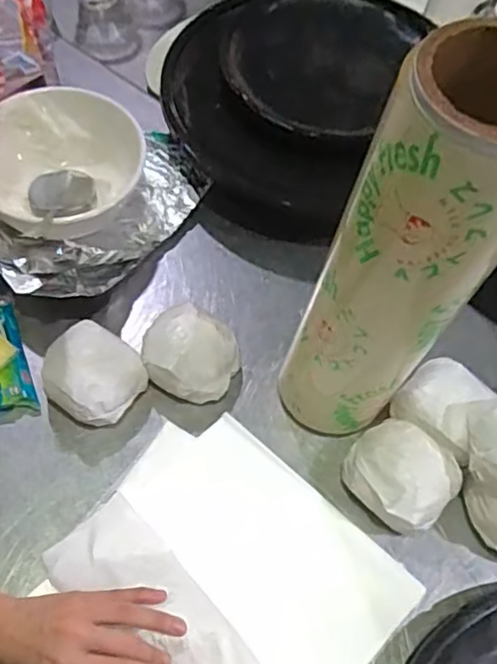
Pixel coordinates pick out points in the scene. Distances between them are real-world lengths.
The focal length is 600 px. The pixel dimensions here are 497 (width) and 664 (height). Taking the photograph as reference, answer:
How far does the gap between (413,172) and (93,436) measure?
0.344m

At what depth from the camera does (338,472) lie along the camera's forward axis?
0.550 metres

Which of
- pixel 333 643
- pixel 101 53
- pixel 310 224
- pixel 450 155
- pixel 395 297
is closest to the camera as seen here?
pixel 450 155

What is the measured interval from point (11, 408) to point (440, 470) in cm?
37.9

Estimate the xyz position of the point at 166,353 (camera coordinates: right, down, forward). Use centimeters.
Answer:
(-7.4, 2.3, 52.8)

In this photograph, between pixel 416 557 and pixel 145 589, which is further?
pixel 416 557

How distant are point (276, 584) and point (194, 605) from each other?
0.297 ft

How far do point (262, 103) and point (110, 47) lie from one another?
30.1 cm

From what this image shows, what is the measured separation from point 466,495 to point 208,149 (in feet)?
1.519

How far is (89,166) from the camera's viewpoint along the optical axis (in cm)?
68.3

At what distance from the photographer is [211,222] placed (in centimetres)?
70.3

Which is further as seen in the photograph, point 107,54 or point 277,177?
point 107,54

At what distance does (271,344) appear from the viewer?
620mm

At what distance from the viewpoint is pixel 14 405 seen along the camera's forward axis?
0.534 m

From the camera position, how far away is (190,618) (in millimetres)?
412

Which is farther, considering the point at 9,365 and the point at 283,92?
the point at 283,92

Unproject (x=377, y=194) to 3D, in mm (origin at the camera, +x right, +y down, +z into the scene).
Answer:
(67, -70, 362)

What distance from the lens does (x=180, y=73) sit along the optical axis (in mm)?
736

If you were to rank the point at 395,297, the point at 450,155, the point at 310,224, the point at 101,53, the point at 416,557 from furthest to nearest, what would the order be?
the point at 101,53 → the point at 310,224 → the point at 416,557 → the point at 395,297 → the point at 450,155

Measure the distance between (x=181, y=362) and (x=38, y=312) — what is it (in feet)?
0.558

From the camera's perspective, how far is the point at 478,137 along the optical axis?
0.309 m

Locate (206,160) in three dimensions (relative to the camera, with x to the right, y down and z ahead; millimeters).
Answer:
(-54, -185, 728)

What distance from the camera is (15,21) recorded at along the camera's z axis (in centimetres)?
76.9
